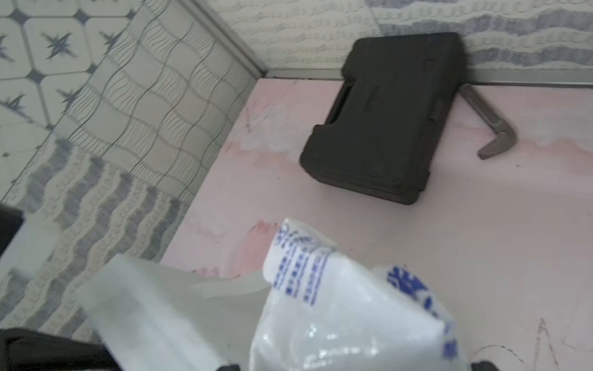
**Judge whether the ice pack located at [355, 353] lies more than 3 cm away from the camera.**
Yes

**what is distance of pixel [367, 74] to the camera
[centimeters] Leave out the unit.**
53.0

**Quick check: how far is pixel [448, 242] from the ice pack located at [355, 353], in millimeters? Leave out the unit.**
379

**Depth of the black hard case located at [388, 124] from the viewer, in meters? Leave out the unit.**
0.463

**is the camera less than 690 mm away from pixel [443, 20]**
Yes

